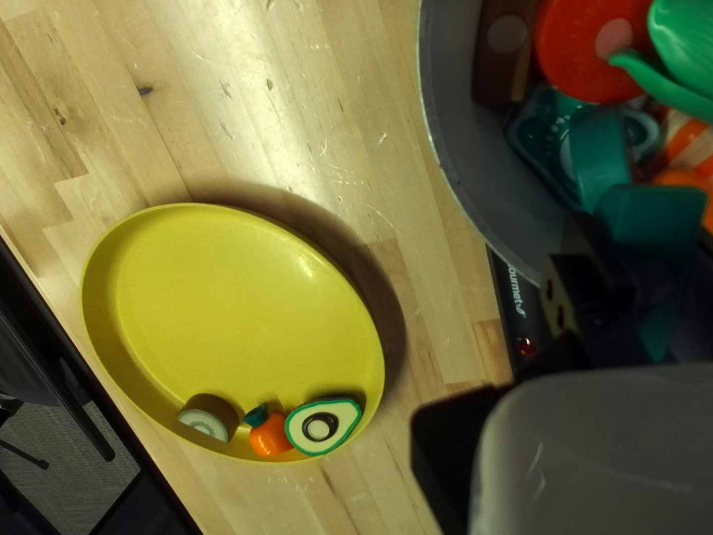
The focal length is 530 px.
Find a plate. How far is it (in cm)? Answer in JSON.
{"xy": [227, 314], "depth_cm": 42.8}
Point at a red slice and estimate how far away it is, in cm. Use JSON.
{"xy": [586, 28], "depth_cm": 18.4}
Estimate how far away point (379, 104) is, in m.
0.331
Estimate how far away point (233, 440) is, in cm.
48.3
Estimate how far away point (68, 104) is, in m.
0.365
